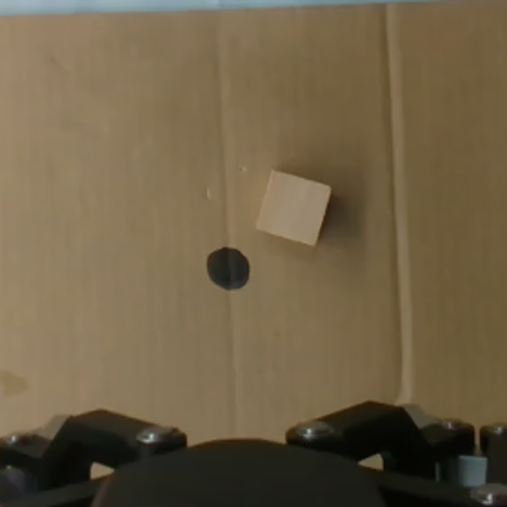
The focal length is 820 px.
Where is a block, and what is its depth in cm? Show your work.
Location: (291, 217)
Endpoints: (263, 199), (324, 217)
Span in pixels = sqrt((324 - 263)**2 + (217 - 199)**2) = 64 px
Actual span ~ 3.1 cm
Distance = focal length * actual span / span in pixels = 820 * 3.1 / 64 = 39.7 cm
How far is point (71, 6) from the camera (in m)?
0.421
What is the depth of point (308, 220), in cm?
38.8
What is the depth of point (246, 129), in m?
0.417
